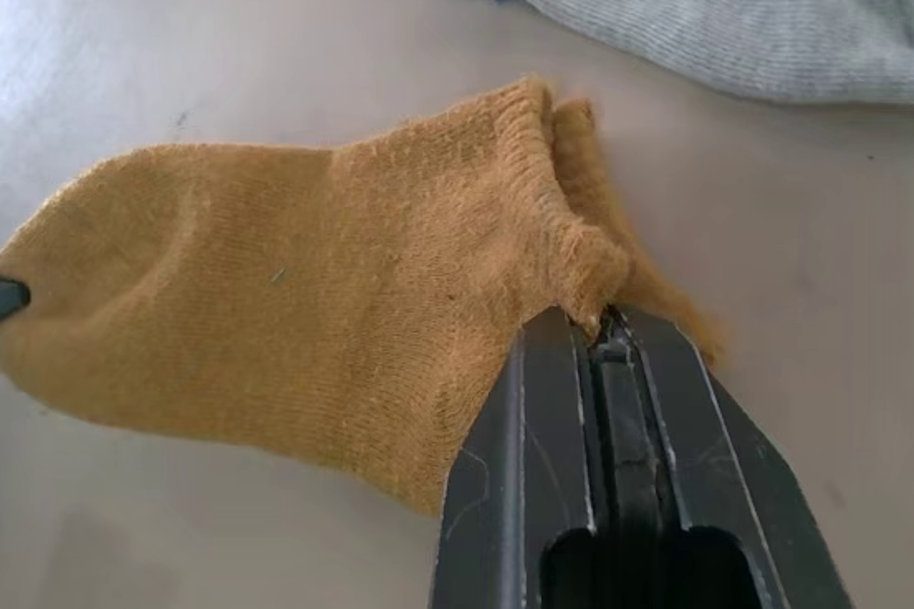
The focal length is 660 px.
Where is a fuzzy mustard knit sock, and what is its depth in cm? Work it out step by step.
Position in the image: (310, 305)
Endpoints: (321, 149), (382, 488)
Span in the image = sqrt((382 - 321)^2 + (488 - 149)^2) = 344 px
Actual span ≈ 7.5 cm
Depth = focal length * actual span / span in the image = 660 * 7.5 / 344 = 14.4 cm
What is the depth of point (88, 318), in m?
0.146
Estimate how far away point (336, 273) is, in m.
0.139
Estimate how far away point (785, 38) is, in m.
0.136
